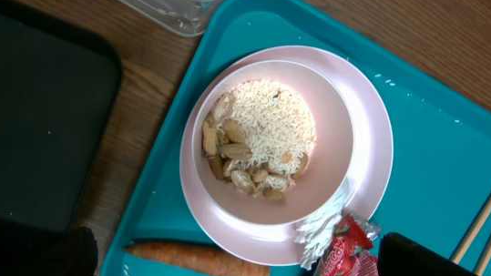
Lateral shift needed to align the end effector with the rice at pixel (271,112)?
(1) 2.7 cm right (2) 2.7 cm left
(1)
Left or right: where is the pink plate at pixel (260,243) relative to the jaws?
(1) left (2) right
(2)
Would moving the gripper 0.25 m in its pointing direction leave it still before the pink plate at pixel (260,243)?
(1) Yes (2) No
(2)
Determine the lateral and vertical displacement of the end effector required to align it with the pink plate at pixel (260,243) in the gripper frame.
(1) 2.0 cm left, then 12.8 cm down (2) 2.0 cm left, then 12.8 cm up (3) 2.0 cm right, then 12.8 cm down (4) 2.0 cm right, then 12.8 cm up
(3)
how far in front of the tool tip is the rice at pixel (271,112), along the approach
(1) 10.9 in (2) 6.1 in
(2)
